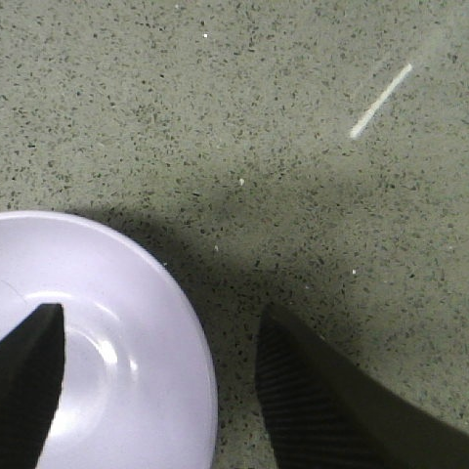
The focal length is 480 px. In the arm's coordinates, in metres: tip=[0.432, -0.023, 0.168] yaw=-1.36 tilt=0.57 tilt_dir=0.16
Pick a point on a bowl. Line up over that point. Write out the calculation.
Bowl: pixel (138, 405)
Going straight down, the gripper lands at: (154, 332)
Error right in the image ≈ -0.005 m
Error up in the image ≈ -0.030 m
Image right, in the arm's axes = (cos(yaw), sin(yaw)) = (cos(-1.36), sin(-1.36)) = (0.209, -0.978)
Image up, in the arm's axes = (-sin(yaw), cos(yaw)) = (0.978, 0.209)
Move = error right × image right + error up × image up = -0.005 × (0.209, -0.978) + (-0.030) × (0.978, 0.209) = (-0.030, -0.001) m
New position = tip + move = (0.432, -0.023) + (-0.030, -0.001) = (0.402, -0.024) m
Distance to move = √((-0.030)² + (-0.001)²) = 0.030 m
Lined up before moving (within 0.02 m)? 0.030 ≥ 0.02, so no
